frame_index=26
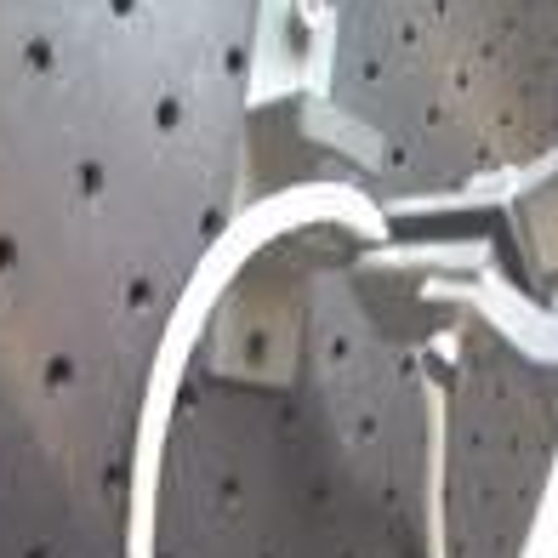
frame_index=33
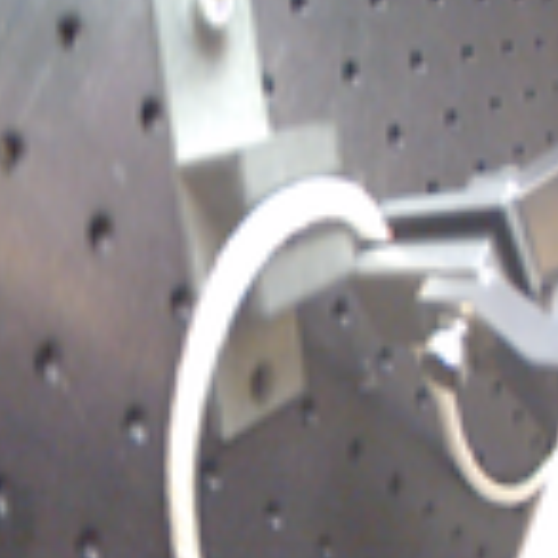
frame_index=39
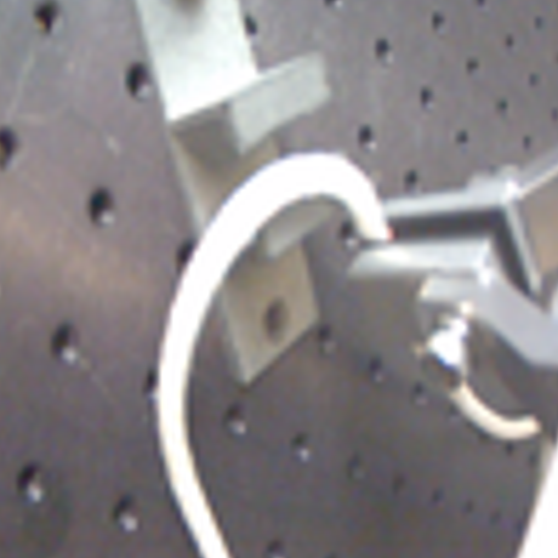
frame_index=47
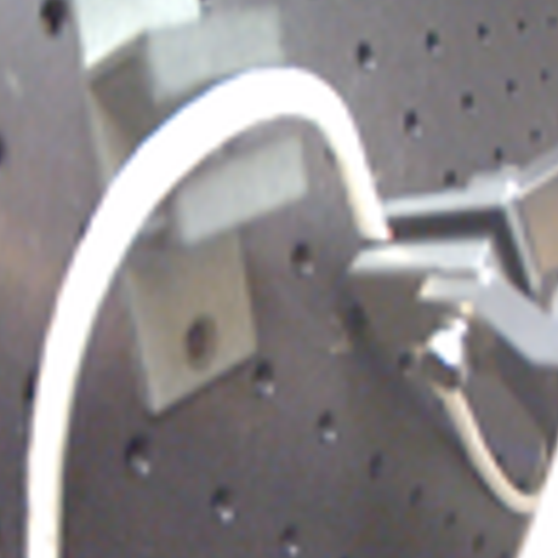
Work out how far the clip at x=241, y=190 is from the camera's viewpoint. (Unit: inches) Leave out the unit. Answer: 3.9
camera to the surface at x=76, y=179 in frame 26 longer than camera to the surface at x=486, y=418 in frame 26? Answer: No.
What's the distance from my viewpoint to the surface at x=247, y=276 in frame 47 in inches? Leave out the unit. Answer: 5.3
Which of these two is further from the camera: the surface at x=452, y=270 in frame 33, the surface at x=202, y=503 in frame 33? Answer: surface at x=202, y=503 in frame 33
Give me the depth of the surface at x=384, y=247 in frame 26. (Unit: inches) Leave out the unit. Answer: 5.1
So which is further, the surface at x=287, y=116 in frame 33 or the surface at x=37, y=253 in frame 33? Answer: surface at x=287, y=116 in frame 33
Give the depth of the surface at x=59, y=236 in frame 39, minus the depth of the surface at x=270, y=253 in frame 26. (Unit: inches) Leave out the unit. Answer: -1.4
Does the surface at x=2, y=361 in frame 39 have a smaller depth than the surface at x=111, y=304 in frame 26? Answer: Yes.
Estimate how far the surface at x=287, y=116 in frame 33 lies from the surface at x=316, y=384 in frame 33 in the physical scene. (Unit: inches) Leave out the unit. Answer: 2.2
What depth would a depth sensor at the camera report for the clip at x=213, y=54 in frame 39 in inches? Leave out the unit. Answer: 5.6
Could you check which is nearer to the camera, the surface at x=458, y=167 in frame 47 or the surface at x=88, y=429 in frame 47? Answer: surface at x=88, y=429 in frame 47
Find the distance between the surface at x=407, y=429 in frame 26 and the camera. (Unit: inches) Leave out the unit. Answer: 8.0
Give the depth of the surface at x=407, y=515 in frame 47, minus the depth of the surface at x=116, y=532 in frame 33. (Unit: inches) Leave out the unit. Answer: 1.9
